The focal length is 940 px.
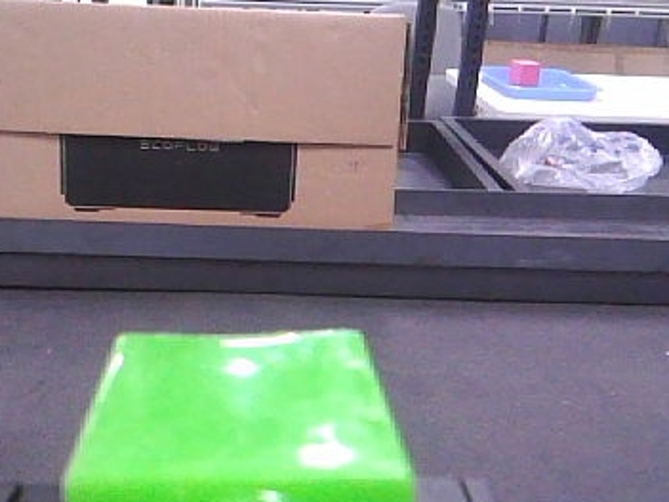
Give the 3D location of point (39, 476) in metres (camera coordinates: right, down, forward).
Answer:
(-0.211, 0.162, 0.655)

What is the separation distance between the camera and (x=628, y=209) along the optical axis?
1.271 meters

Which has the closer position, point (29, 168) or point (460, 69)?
point (29, 168)

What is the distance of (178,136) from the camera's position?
3.071ft

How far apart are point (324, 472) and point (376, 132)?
0.898 meters

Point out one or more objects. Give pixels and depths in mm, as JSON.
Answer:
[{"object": "black rail", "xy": [359, 252], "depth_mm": 980}, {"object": "cardboard box", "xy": [178, 119], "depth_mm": 932}, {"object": "glossy green block", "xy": [239, 413], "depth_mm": 93}, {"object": "belt", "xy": [626, 434], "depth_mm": 795}, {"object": "crumpled plastic bag", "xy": [582, 155], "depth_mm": 1739}]

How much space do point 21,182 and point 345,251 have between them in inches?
13.28

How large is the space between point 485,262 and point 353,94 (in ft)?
0.728

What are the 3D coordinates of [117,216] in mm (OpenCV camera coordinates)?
(-222, -36, 949)

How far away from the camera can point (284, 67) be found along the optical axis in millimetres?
938

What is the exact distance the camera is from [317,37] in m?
0.936

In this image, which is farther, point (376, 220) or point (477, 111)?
point (477, 111)

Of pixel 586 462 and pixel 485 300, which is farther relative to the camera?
pixel 485 300

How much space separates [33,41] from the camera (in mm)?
891

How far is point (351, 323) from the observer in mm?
943

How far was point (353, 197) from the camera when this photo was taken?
3.245ft

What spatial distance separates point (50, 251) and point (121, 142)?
0.430 ft

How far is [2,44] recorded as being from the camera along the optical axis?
88.7 cm
